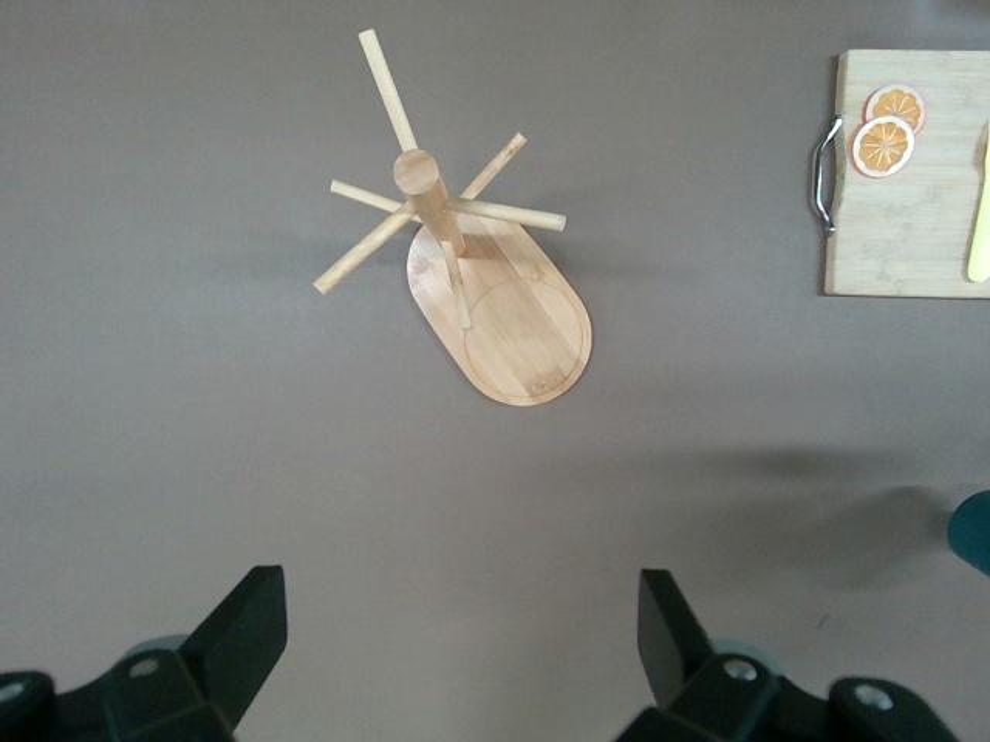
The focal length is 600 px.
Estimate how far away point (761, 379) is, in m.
0.624
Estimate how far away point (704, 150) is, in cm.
60.4
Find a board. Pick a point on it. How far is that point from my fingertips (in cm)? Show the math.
Where the fingertips would meet: at (462, 604), depth ~ 16.4 cm
Board: at (899, 243), depth ~ 59.7 cm
Forward = object depth - fingertip depth = 59.7 - 16.4 = 43.3 cm
Right of the fingertips ~ 41.2 cm
Down from the fingertips ~ -19.7 cm
Total distance = sqrt(forward**2 + right**2 + down**2) = sqrt(43.3**2 + 41.2**2 + (-19.7)**2) = 62.9 cm
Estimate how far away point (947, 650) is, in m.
0.649
